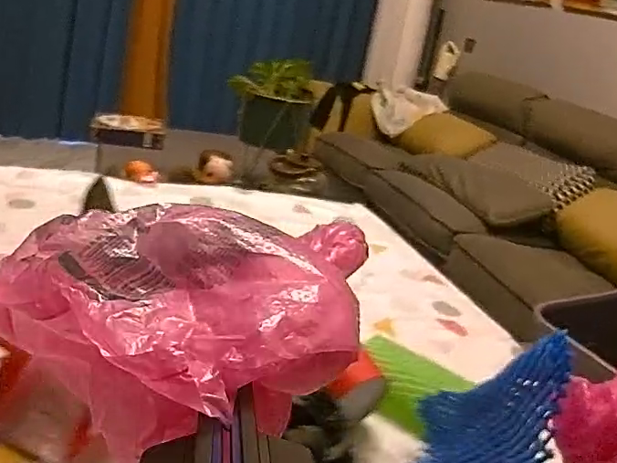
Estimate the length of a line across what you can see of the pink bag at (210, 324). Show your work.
Actual size ≈ 8.3 cm
Endpoints: (20, 351), (359, 304)
Size in the image = √((359 − 20)² + (351 − 304)²) = 342 px
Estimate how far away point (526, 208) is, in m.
1.798
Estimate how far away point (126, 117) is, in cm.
198.1
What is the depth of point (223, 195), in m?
0.727
